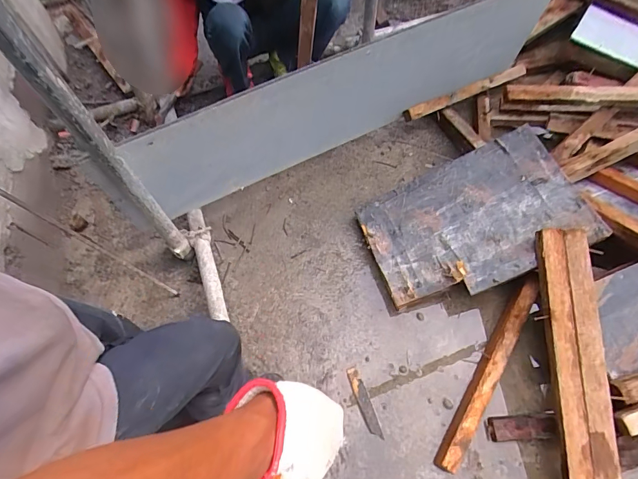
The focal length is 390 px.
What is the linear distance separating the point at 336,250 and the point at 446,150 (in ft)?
1.776

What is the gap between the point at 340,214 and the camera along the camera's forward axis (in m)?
1.360

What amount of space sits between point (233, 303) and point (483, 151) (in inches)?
34.70

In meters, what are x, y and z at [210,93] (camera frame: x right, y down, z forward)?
(-0.424, -0.572, 1.544)

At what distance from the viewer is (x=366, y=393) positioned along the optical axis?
1.109 metres

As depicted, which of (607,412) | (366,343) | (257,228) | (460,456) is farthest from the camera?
(257,228)

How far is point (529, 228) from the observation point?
1082 mm

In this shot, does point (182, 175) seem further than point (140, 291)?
No

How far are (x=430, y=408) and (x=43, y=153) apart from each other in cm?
149.4

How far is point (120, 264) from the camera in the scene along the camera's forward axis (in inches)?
50.32

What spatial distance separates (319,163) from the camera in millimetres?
1423

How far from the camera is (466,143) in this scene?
1357mm

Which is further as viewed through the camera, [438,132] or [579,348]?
[438,132]

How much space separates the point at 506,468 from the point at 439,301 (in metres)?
0.455

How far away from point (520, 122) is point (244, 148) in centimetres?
93.1

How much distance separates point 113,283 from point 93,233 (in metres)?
0.194

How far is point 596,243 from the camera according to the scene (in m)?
1.027

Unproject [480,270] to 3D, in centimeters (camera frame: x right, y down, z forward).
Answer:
(45.5, 8.8, 110.8)

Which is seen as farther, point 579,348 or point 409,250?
point 409,250

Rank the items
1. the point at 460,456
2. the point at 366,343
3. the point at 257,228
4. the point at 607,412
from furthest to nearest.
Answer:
the point at 257,228 > the point at 366,343 > the point at 460,456 > the point at 607,412

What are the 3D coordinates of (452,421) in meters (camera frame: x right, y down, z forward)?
(0.362, 0.492, 1.069)

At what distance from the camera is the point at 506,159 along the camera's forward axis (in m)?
1.132

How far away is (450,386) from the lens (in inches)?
43.18
